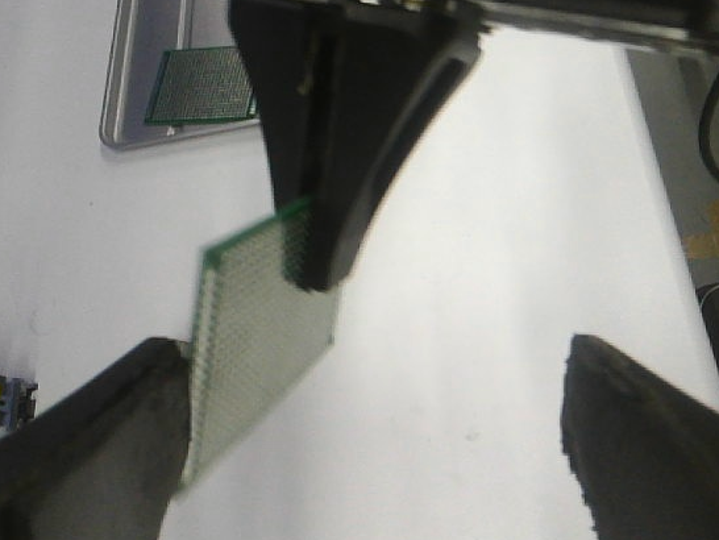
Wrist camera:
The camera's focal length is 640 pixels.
The distance between the lens and point column 78, row 206 is 419 millimetres.
A string stretched from point column 514, row 462 to point column 352, row 515 would measure 79 millimetres.
The distance from point column 36, row 223 to point column 91, row 152 is 58 millimetres.
Straight-line distance, point column 537, row 509 to point column 242, row 158: 254 millimetres.
